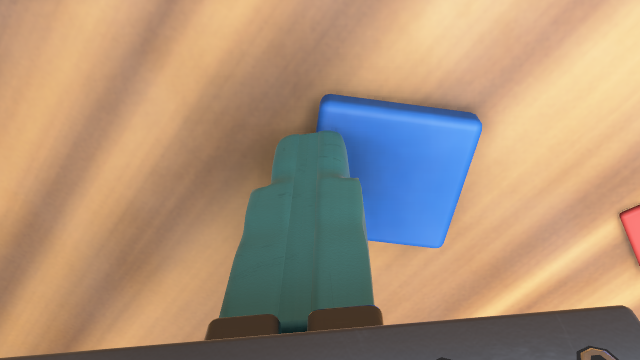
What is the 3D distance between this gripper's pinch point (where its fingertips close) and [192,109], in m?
0.04

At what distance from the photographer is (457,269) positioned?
187mm

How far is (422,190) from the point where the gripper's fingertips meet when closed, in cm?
3.5

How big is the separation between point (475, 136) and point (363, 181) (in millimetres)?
37

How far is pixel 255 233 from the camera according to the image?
0.346 feet

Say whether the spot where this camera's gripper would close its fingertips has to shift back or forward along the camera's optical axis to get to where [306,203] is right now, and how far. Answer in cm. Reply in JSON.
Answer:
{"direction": "back", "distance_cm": 4.0}

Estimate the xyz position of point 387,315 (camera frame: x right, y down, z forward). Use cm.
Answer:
(2.8, 5.6, 20.0)

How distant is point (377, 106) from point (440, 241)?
55 millimetres

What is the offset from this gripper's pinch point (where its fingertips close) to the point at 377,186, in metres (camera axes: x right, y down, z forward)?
(0.020, 0.005, 0.002)

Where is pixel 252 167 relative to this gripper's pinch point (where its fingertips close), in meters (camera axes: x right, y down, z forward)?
(-0.022, -0.002, 0.011)

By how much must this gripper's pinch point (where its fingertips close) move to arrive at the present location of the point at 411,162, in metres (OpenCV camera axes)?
(0.030, -0.003, -0.002)

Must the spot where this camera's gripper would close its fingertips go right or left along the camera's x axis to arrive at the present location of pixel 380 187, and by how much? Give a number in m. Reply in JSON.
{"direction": "right", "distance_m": 0.021}

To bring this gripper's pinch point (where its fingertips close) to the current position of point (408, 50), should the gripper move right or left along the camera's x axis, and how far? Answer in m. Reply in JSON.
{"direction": "right", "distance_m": 0.027}

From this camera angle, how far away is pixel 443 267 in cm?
18.6

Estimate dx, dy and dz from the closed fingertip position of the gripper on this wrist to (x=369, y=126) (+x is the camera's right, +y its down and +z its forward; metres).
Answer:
(0.016, -0.013, -0.009)

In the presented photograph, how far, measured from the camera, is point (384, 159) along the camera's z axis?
0.15 metres

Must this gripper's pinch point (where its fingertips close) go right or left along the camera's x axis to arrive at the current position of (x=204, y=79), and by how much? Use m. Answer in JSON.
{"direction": "left", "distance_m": 0.034}

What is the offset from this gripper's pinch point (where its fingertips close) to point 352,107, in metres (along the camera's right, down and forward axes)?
(0.011, -0.019, -0.010)

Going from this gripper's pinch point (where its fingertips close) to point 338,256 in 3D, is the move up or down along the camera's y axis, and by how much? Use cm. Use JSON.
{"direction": "down", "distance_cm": 1.7}

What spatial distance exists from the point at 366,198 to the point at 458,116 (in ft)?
0.13
